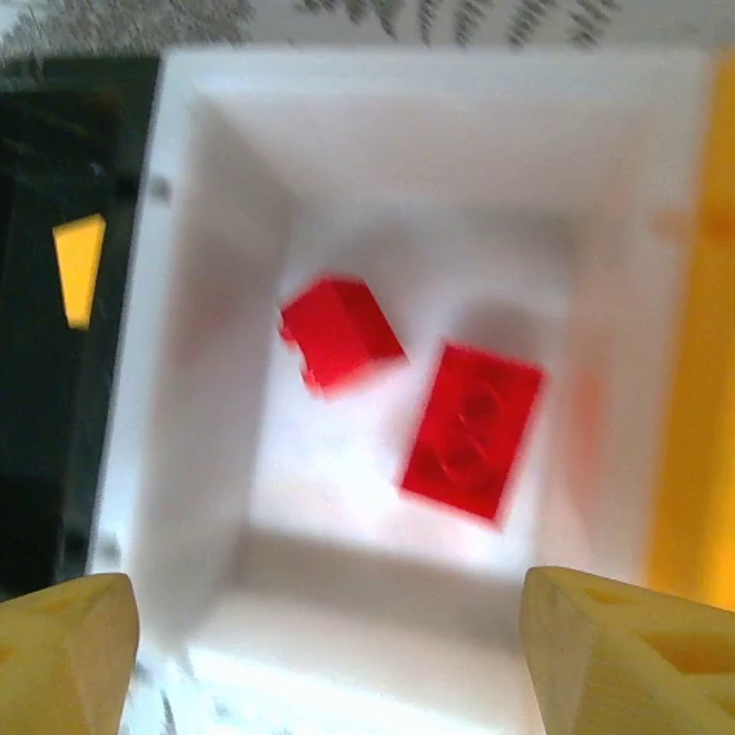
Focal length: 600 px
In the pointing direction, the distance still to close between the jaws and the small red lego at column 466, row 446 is 3.2 inches.
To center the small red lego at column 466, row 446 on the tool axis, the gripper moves 1.6 inches right and 0.9 inches down.
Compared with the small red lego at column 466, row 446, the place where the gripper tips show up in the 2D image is lower.
